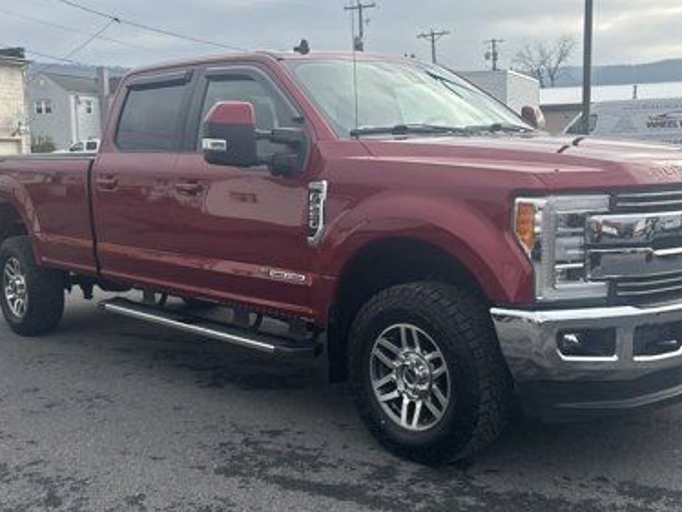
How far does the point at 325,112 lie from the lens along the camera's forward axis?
5.12 metres

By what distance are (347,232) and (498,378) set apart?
1.08 metres

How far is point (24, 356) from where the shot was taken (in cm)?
707

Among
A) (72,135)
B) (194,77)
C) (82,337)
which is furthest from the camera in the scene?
(72,135)

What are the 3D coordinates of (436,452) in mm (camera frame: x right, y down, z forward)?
(460, 947, 4386)

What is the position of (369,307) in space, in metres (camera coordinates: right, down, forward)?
(0.14, 0.26, 4.62)

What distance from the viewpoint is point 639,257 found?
159 inches

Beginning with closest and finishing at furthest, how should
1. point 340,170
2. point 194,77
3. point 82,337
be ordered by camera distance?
point 340,170
point 194,77
point 82,337

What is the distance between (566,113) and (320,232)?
65033 millimetres

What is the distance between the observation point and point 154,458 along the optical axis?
4.70 m

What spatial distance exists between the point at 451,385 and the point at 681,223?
4.15 ft

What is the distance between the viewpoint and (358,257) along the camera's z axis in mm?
4690

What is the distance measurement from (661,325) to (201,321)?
2907 millimetres

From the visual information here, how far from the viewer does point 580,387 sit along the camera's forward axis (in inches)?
156

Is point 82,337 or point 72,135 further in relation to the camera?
point 72,135

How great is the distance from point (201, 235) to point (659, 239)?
2.75 metres

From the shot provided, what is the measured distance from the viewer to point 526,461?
4.56m

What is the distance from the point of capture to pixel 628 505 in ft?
13.2

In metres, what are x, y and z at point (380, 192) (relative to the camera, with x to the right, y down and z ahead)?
(0.19, -0.31, 4.54)

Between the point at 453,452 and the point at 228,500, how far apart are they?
3.55 feet

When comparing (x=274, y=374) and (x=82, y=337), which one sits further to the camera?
(x=82, y=337)

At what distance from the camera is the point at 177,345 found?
24.2 feet

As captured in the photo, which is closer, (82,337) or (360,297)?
(360,297)
